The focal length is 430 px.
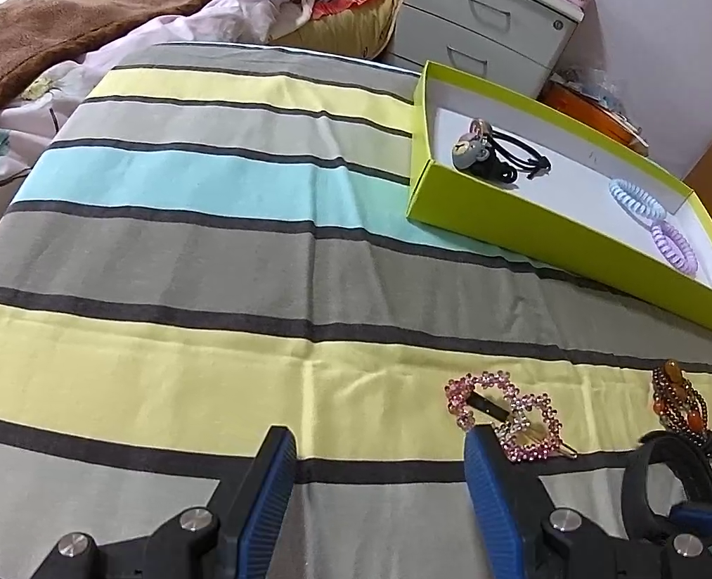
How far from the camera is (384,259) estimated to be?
0.619 ft

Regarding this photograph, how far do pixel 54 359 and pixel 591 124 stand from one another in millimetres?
1329

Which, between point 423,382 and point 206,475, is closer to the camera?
point 206,475

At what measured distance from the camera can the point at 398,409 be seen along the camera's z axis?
0.479ft

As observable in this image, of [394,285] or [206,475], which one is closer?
[206,475]

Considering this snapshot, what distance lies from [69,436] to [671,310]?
1.057 ft

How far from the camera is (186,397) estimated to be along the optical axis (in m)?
0.130

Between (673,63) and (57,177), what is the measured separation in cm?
156.6

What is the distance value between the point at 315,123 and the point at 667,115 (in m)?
1.445

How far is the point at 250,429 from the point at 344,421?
1.23 inches

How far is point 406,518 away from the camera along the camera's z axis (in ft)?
0.400

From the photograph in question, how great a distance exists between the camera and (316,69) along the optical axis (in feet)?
0.975

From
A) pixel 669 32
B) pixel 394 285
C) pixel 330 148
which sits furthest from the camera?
pixel 669 32

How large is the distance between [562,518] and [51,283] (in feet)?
0.597

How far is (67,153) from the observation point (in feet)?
0.612

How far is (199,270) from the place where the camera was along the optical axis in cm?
16.1

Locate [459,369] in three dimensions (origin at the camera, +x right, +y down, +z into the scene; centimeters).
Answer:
(4.0, 3.1, 16.3)

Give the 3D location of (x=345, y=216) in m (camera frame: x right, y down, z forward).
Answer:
(-0.005, -0.034, 0.199)

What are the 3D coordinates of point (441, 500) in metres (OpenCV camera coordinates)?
(0.028, 0.069, 0.128)

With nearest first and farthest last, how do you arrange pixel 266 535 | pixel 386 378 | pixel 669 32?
pixel 266 535 → pixel 386 378 → pixel 669 32

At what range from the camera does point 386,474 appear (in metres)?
0.130

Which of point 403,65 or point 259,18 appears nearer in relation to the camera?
point 259,18

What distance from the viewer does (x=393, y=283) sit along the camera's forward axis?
0.181 m
